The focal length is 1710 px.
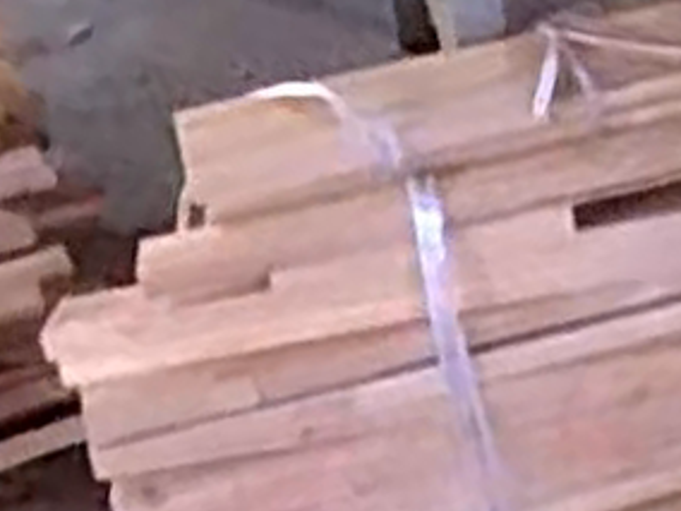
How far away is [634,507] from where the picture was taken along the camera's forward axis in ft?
3.379

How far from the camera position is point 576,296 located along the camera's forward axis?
98.0cm

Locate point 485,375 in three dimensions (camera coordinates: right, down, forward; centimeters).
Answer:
(8.4, 6.9, 98.4)

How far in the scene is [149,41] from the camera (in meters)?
1.856

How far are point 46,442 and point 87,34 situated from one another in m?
0.757

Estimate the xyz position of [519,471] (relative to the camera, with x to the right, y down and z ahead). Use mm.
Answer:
(106, 127, 1005)

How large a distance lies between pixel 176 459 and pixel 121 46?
932 mm

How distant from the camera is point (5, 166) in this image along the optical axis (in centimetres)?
122.0

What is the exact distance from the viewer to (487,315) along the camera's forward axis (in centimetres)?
97.7

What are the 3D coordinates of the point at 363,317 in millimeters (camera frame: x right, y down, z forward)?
(13, 35, 975)

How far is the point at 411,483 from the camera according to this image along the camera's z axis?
3.266 feet

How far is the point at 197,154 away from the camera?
1.026 metres

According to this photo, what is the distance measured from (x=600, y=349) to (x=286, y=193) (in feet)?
0.672

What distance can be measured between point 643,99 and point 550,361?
16.5 centimetres

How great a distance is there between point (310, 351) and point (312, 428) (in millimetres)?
45

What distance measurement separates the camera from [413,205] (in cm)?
97.0

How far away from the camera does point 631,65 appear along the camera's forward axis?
1022mm

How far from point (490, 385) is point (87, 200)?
380 mm
